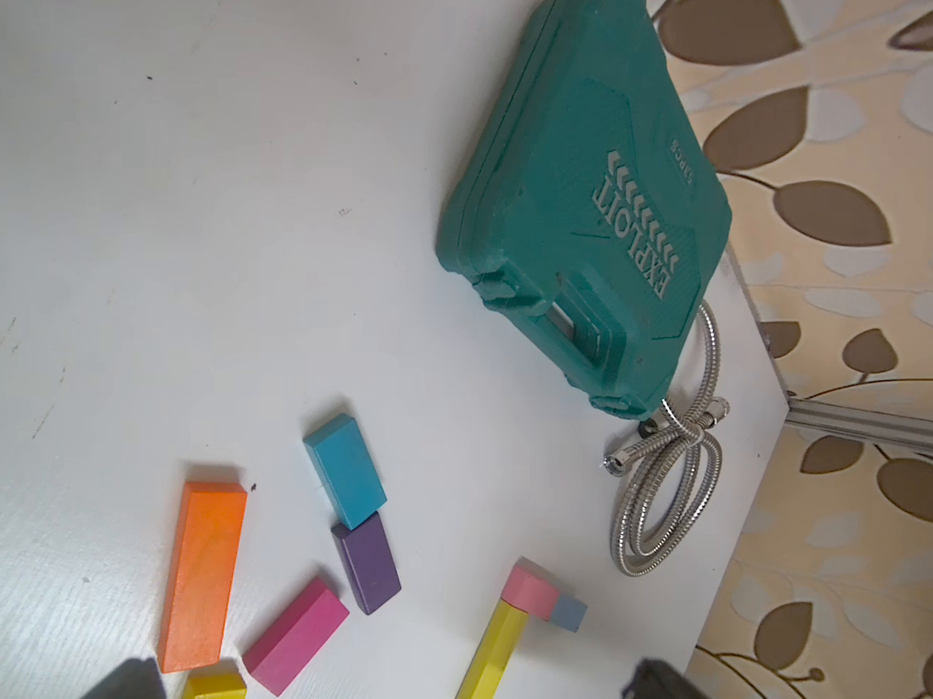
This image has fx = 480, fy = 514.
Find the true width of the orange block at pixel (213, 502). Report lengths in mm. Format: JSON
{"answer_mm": 29}
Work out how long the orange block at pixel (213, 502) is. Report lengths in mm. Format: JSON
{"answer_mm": 93}
